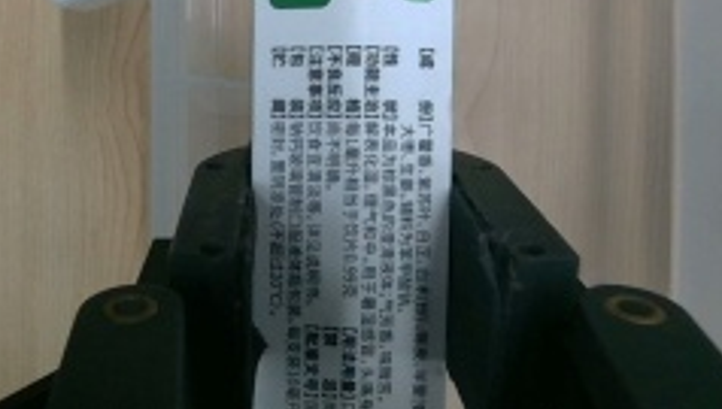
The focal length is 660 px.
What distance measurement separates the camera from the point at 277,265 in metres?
0.095

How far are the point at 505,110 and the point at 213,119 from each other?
11.0cm

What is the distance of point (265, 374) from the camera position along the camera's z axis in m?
0.096

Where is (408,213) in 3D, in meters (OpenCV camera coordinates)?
(0.006, 0.001, 0.095)

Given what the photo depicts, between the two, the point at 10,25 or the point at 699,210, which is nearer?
the point at 10,25

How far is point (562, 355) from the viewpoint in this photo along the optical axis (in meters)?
0.078

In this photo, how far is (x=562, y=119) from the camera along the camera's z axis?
260 millimetres

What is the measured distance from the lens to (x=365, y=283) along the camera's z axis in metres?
0.096

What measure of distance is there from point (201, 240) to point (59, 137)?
184 mm

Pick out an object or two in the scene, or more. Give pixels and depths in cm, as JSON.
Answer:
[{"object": "medicine box", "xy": [353, 25], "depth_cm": 9.2}]

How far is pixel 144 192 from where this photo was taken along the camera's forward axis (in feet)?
0.789

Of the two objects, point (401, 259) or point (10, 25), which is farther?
point (10, 25)

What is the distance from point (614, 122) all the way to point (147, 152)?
178mm

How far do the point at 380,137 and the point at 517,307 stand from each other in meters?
0.030

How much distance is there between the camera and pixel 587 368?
71 mm

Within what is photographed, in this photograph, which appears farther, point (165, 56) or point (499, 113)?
point (499, 113)

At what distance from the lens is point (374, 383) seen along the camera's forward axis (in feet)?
0.320

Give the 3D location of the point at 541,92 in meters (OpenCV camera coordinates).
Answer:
(0.068, -0.043, 0.258)
